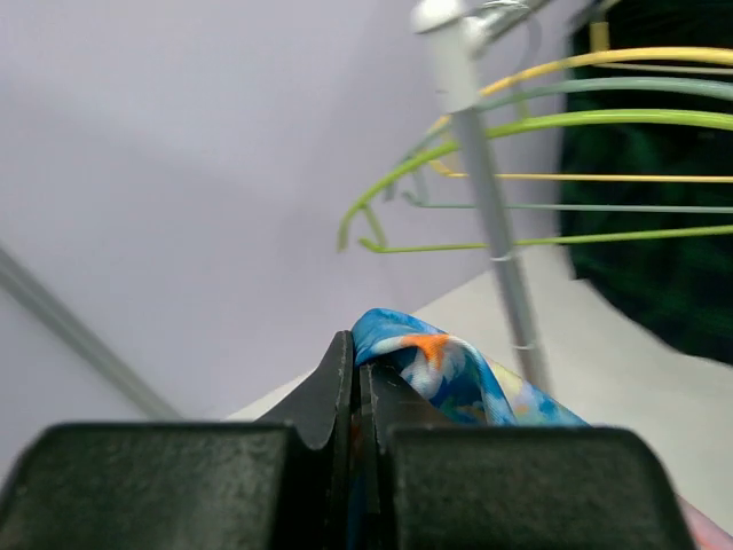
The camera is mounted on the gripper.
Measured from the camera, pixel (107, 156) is 24.0 in away.
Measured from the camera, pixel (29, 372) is 22.8 in away.
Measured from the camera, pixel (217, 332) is 31.2 in away.
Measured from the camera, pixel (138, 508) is 1.2 in away.
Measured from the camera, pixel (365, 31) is 24.8 in away.
